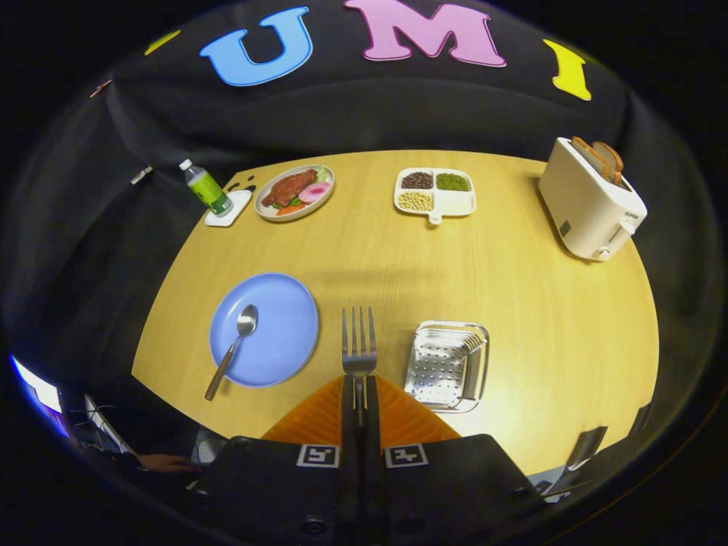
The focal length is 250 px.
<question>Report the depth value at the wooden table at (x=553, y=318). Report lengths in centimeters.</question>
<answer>28.8 centimeters</answer>
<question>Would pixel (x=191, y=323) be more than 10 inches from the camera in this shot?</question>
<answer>yep</answer>
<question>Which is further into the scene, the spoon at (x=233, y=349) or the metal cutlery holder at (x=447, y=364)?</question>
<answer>the spoon</answer>
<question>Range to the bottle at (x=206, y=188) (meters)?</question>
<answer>0.506 meters</answer>
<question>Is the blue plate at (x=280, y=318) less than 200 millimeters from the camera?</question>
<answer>nope</answer>
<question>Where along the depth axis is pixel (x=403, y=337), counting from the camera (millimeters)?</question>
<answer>328 millimeters</answer>
